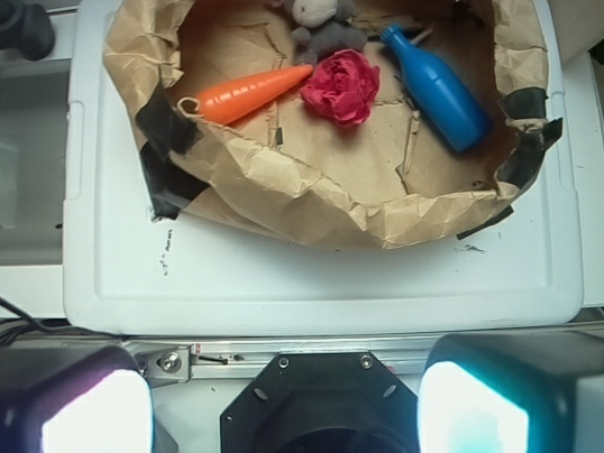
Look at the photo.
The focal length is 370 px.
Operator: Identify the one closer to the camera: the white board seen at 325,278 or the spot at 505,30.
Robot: The spot at 505,30 is the nearer one.
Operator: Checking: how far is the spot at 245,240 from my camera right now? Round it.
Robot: I'd say 12 inches.
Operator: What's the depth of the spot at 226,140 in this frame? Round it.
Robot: Depth: 8 inches.
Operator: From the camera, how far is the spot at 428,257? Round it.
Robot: 13 inches, roughly.
